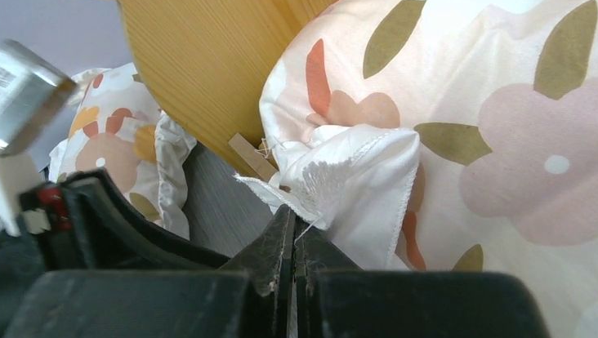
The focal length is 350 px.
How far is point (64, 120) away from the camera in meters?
0.463

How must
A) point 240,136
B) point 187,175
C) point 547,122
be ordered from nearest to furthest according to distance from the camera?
point 547,122 → point 240,136 → point 187,175

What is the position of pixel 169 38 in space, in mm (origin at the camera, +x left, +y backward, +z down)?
(61, -166, -61)

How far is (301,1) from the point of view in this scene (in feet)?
0.622

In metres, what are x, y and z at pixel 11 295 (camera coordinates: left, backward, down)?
(0.117, -0.143, 0.052)

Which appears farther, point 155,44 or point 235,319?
point 155,44

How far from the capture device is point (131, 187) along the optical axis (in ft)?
1.013

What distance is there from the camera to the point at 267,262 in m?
0.085

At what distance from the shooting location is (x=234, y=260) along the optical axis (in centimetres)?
8.7

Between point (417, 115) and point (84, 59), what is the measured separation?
1.436 feet

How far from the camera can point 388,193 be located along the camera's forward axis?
12.8 centimetres

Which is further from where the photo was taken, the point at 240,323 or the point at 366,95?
the point at 366,95

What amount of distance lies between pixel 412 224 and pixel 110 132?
11.64 inches

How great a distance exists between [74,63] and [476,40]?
1.499 ft

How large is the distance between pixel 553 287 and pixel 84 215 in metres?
0.176

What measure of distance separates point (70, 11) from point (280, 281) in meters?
0.446

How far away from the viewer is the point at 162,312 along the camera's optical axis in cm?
3.2

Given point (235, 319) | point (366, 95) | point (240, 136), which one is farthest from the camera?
point (240, 136)

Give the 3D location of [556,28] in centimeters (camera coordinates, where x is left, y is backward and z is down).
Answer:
(-8.3, -11.3, -4.5)

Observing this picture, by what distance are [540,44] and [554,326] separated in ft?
0.300

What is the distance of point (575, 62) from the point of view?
4.22 inches

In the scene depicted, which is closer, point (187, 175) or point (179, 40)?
point (179, 40)

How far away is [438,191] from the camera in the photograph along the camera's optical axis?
0.136 metres
